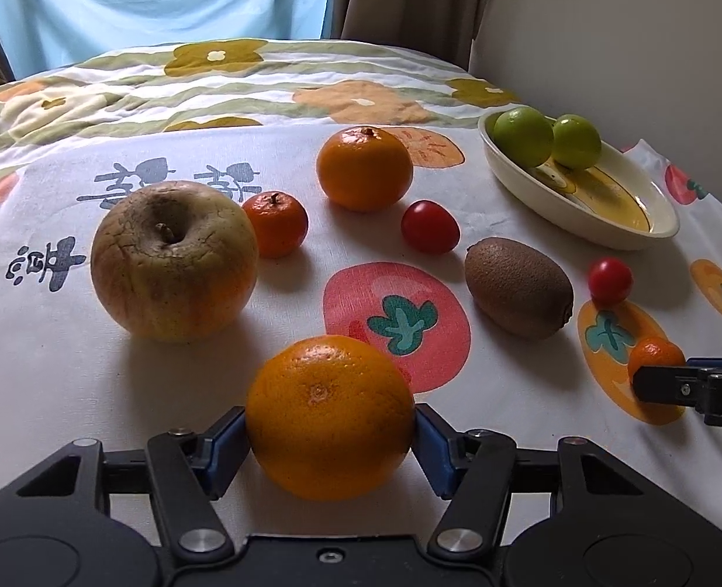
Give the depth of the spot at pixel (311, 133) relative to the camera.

35.4 centimeters from the camera.

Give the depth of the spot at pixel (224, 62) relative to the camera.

98.0 centimeters from the camera.

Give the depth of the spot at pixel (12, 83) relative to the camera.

81.8 centimeters from the camera.

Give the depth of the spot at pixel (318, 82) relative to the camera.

93.9 centimeters from the camera.

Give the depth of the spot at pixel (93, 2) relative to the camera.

103.3 centimeters from the camera.

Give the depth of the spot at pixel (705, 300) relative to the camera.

29.1 centimeters from the camera.

